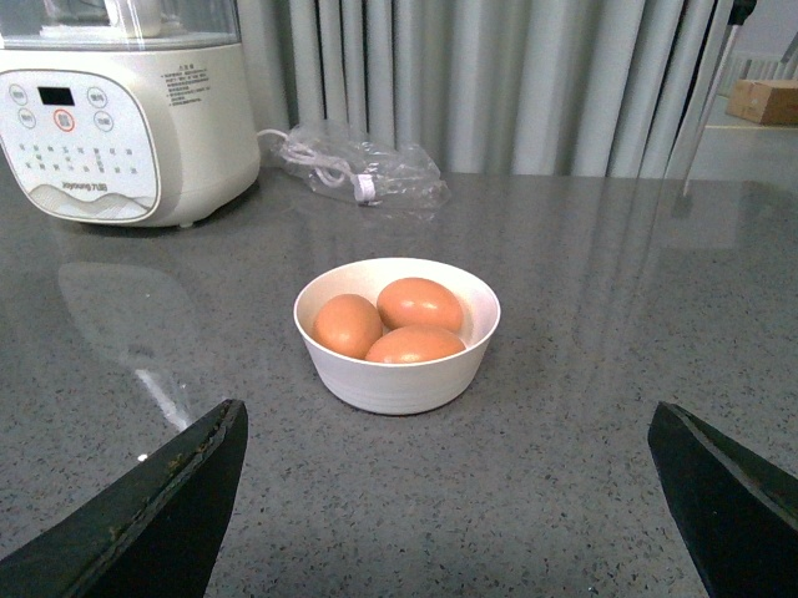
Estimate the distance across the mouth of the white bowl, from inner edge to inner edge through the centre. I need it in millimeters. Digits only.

113

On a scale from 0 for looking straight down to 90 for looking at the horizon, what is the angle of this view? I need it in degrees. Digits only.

60

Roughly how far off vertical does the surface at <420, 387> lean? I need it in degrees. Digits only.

17

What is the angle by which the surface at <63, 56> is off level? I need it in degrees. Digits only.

59

